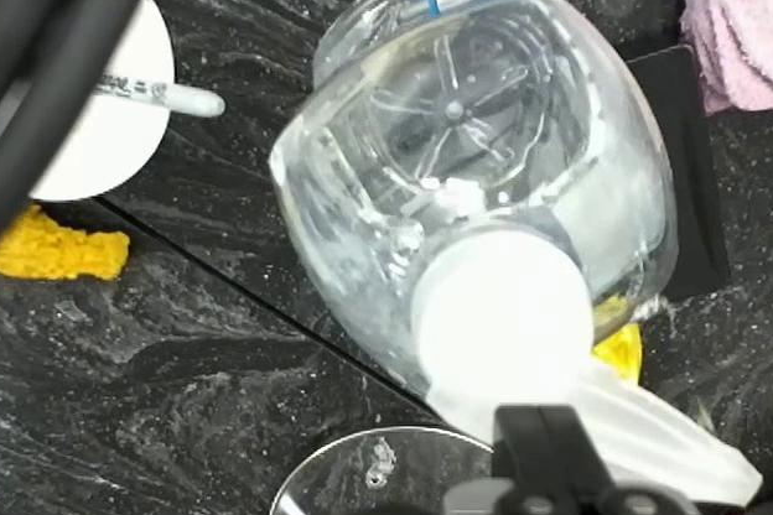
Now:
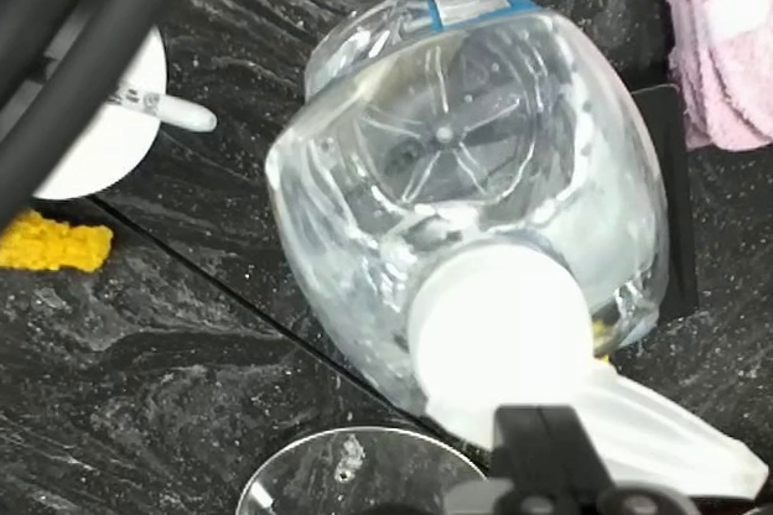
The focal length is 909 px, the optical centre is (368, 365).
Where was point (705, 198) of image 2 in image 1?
[729, 166]
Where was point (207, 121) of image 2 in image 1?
[216, 106]
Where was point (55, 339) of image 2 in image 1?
[76, 354]
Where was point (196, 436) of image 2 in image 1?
[223, 447]
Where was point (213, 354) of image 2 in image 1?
[236, 360]
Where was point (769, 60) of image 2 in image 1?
out of view
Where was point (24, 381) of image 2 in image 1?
[48, 399]
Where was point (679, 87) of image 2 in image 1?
[693, 48]
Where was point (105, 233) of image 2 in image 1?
[122, 239]
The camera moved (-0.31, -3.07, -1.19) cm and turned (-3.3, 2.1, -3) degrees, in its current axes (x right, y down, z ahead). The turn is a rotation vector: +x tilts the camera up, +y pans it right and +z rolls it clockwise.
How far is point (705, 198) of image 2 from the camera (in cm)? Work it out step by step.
Same point in image 1: (729, 166)
Lens distortion: small
Without the rotation = (729, 166) rotated by (3.3, -2.1, 3) degrees = (707, 132)
Parallax in y = 132 - 198 = -66 px
Pixels from centre = 132 - 365 = -233 px
Depth = (focal length × move down - pixels from centre × move ahead) / parallax = (909 × (-3.07) - (-233) × (-1.19)) / (-66) = (-2790.63 - 277.27) / (-66) = -3067.9 / (-66) = 46.5 cm
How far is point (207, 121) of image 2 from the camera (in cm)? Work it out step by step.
Same point in image 1: (216, 106)
Lens distortion: small
Without the rotation = (216, 106) rotated by (3.3, -2.1, 3) degrees = (194, 38)
Parallax in y = 38 - 121 = -83 px
Pixels from centre = 38 - 365 = -327 px
Depth = (focal length × move down - pixels from centre × move ahead) / parallax = (909 × (-3.07) - (-327) × (-1.19)) / (-83) = (-2790.63 - 389.13) / (-83) = -3179.76 / (-83) = 38.3 cm
